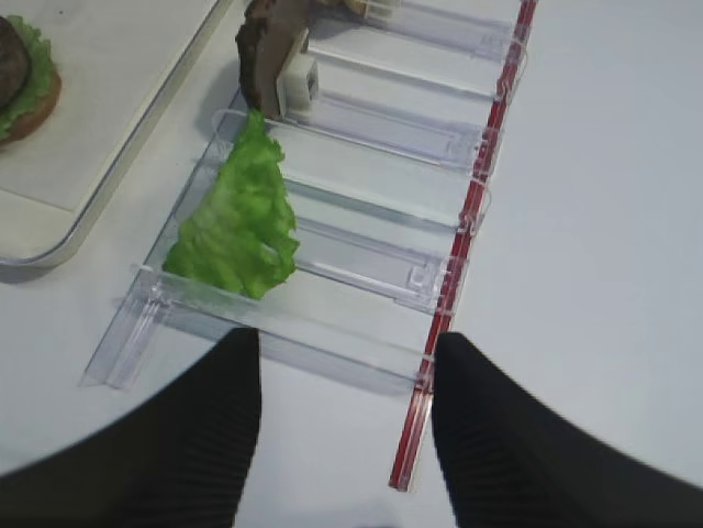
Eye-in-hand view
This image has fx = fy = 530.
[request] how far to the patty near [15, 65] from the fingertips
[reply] approximately 35.4 centimetres
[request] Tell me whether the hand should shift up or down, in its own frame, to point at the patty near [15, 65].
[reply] up
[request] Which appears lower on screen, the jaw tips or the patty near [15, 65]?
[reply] the jaw tips
